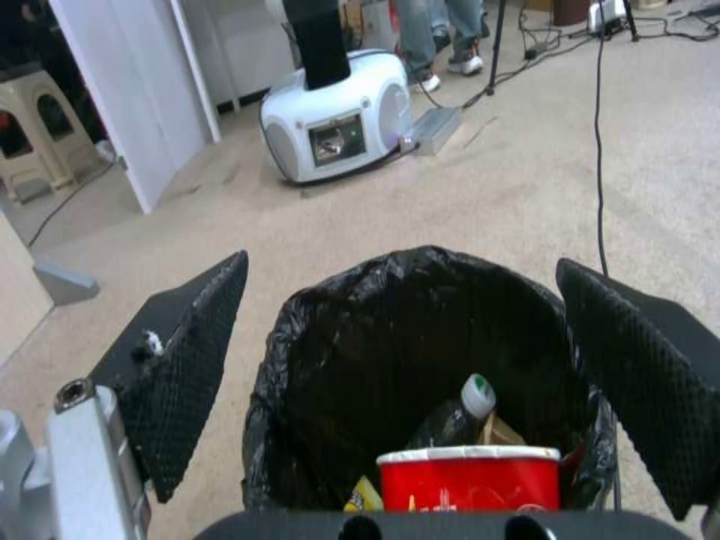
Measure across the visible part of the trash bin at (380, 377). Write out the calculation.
Actual size ≈ 26.7 cm
Edges: (257, 378), (582, 377)
Size in the image = sqrt((582 - 257)^2 + (378 - 377)^2) = 325 px
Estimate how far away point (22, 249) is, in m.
1.079
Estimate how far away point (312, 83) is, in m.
1.184
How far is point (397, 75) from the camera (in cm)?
117.4
